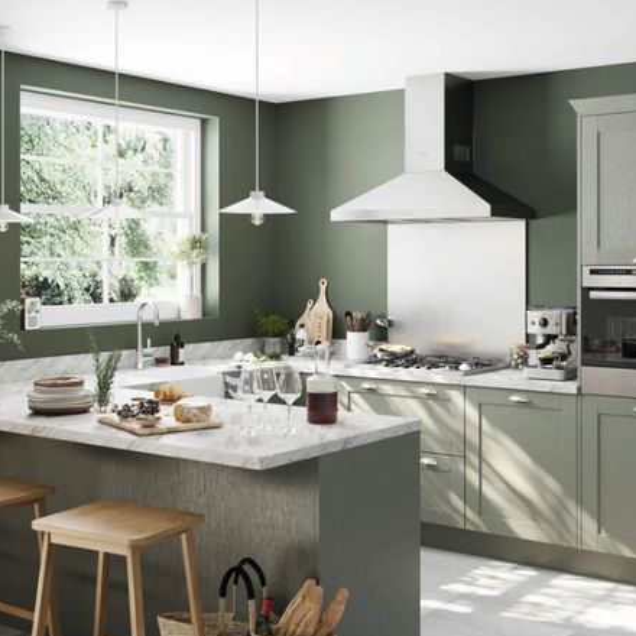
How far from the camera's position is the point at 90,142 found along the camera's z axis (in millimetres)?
5757

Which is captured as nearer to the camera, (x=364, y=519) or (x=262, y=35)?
(x=364, y=519)

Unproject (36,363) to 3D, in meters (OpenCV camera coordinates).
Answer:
(-1.42, 0.23, 5.26)

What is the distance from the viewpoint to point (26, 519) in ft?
13.7

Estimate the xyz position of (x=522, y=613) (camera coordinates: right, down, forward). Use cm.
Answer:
(89, 129, 439)

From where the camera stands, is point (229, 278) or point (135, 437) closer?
point (135, 437)

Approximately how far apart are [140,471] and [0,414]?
590 millimetres

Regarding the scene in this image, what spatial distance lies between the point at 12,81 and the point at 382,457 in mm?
2873

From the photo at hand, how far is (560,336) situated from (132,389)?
2216 mm

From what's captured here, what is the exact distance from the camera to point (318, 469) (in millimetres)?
3242

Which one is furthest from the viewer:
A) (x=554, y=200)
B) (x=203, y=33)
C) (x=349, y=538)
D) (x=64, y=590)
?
(x=554, y=200)

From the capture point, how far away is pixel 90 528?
304cm

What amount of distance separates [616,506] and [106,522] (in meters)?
2.63

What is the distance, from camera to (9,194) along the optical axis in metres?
5.13

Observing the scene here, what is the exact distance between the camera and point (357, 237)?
6.38m

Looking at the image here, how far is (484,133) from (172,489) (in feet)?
10.0

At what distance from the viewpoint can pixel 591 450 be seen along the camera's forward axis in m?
4.80

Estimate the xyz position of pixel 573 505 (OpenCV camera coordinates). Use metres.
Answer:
(1.23, 0.90, 4.87)

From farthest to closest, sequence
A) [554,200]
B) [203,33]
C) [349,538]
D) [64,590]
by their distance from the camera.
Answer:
[554,200] > [203,33] > [64,590] > [349,538]

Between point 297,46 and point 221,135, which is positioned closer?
point 297,46

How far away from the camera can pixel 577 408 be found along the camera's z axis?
4.84 metres

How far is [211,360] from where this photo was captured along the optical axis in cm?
628

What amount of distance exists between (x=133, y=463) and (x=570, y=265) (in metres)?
2.76
